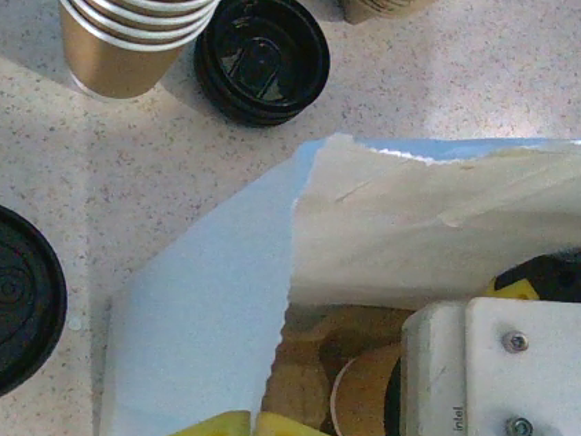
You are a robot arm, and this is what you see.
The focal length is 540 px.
> Distance of the spot at <570, 351> from the lens (metres)? Tell me briefly.
I'd estimate 0.132 m.
> what's the real distance the spot at <577, 286> to the spot at <551, 394>
Measure in metres. Tell me briefly.
My estimate is 0.065 m.
> Work out how far the spot at <486, 39> is from the camera's viewpoint. Measure in metres. Tell me briefly.
About 0.525 m from the camera.
> Give me the depth of the spot at <551, 394>. Measure in metres. Tell me briefly.
0.128 m or so.
> Quick one: the spot at <375, 61> or the spot at <577, 286>, which is farther out from the camera? Tell me briefly.
Farther: the spot at <375, 61>
